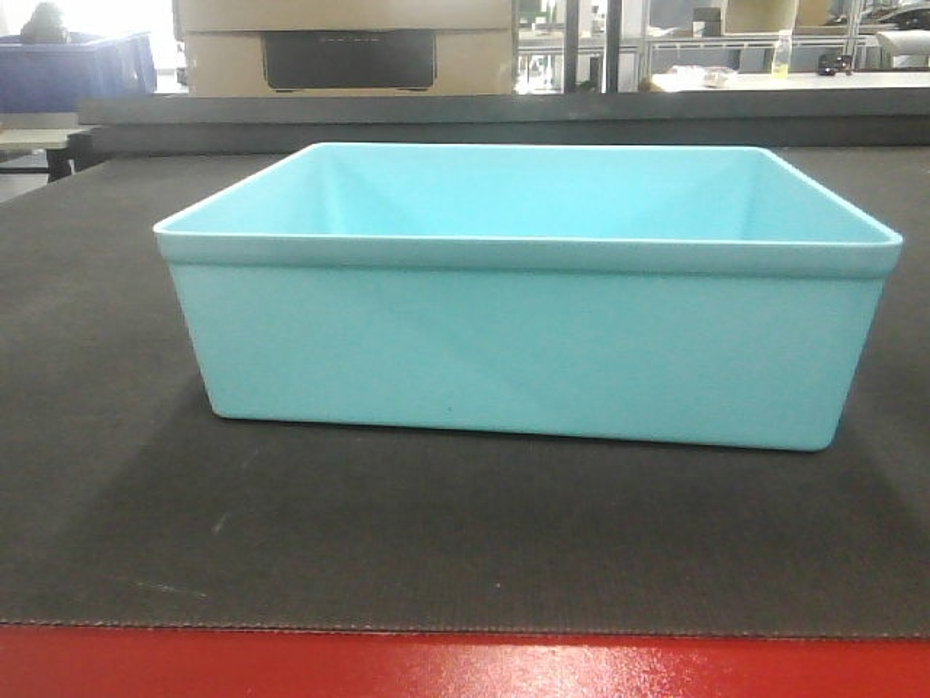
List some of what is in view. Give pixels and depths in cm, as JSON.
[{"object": "dark blue crate background", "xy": [34, 76], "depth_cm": 174.4}, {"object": "beige machine with black panel", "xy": [230, 47], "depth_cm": 104.9}]
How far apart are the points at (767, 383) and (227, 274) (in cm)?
24.5
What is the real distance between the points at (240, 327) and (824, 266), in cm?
25.5
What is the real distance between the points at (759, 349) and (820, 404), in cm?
3.9
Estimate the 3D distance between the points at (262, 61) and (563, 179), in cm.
72.0
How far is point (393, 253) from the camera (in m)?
0.31
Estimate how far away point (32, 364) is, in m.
0.43
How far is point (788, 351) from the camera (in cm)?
30.5
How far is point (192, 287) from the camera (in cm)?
32.9
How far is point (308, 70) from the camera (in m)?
1.05
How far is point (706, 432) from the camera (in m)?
0.33
